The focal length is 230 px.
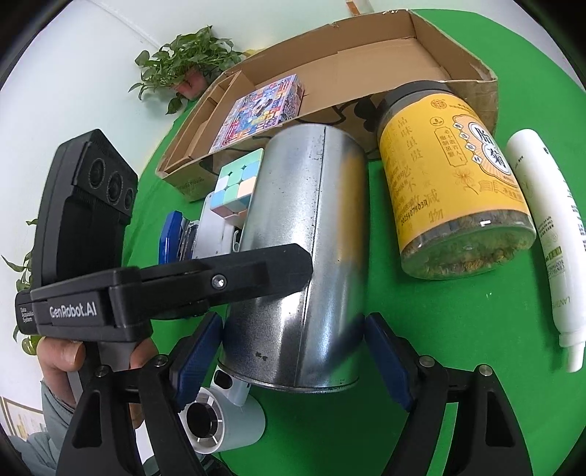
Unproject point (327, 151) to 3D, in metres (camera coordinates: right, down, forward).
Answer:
(0.021, -0.066, 0.133)

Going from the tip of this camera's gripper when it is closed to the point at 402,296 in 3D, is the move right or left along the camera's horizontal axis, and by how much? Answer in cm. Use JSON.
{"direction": "right", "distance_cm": 7.8}

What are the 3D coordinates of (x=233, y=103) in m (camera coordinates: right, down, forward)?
(-0.119, -0.294, 0.355)

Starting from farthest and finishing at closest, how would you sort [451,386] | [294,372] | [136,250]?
[136,250] > [294,372] > [451,386]

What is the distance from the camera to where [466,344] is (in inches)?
4.44

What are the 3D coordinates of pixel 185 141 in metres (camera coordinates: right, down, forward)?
(-0.206, -0.212, 0.350)

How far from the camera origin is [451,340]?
120mm

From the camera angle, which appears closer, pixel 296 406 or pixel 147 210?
pixel 296 406

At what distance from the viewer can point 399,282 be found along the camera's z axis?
6.04 inches

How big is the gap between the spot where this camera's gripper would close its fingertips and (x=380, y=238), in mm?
94

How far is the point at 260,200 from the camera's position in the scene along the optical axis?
5.42 inches

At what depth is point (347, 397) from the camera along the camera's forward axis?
0.459 ft

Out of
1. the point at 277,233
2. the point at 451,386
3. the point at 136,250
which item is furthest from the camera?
the point at 136,250

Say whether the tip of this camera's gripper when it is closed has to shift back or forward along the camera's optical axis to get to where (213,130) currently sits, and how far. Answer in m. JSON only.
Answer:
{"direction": "forward", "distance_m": 0.195}

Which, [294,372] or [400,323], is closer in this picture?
[294,372]

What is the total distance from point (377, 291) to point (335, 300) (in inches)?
2.58

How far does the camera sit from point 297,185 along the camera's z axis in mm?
128

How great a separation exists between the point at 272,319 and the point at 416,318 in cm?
10.4

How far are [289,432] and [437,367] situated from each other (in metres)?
0.15

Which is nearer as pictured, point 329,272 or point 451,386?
point 451,386

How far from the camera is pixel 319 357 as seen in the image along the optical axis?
10.0 centimetres

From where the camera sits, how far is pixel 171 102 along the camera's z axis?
0.77 meters

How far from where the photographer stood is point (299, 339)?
101mm

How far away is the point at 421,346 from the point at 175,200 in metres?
0.47

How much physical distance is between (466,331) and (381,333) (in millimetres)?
86

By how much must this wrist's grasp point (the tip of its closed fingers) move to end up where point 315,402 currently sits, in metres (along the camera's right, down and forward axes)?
(0.015, 0.082, 0.020)

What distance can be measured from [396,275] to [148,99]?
114.1 cm
